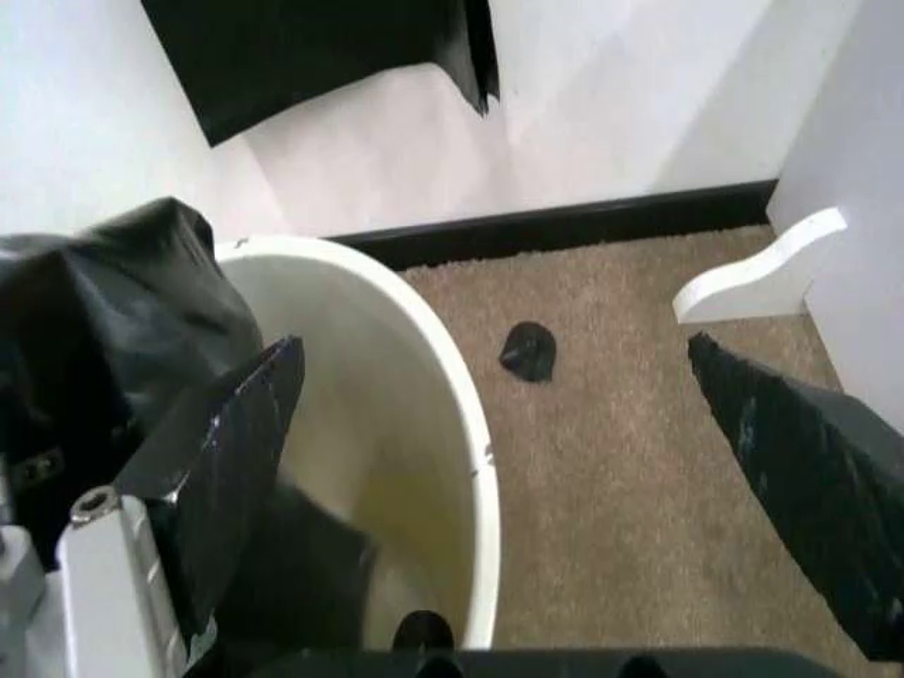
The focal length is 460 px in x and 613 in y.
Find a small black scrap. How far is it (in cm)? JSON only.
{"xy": [528, 349], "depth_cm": 54.7}
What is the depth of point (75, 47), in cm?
41.5
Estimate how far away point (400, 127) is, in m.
0.487
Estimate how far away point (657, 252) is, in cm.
58.7
